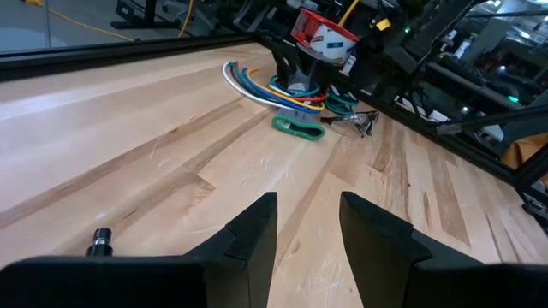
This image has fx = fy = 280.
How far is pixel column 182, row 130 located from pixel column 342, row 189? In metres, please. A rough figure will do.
about 0.21 meters
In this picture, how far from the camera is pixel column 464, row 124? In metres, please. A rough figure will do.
about 0.65 meters
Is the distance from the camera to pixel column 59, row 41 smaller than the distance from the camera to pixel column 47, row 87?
nope
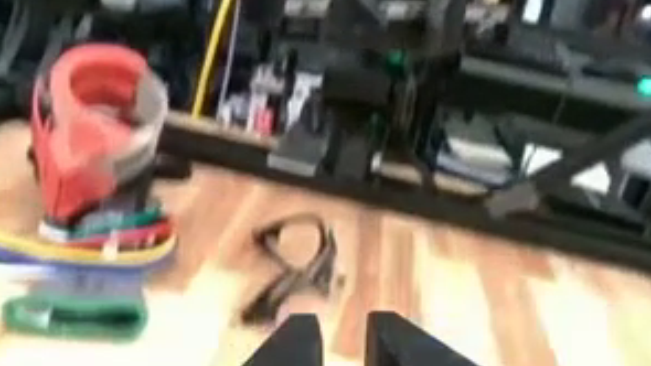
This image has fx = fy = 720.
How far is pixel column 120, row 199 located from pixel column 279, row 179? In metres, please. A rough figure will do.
about 0.25 meters
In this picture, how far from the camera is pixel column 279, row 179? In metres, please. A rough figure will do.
about 0.75 meters
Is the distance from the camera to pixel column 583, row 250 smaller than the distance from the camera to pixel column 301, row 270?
nope
